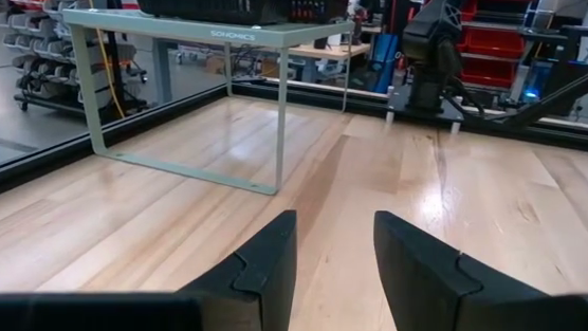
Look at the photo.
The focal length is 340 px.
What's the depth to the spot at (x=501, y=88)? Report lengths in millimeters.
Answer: approximately 3291 millimeters
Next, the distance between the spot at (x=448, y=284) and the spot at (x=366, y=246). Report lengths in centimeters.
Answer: approximately 22.3 centimeters
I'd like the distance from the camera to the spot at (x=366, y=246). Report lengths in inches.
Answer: approximately 10.9 inches
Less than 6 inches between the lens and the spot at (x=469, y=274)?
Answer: yes
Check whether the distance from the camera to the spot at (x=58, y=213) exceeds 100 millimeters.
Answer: yes
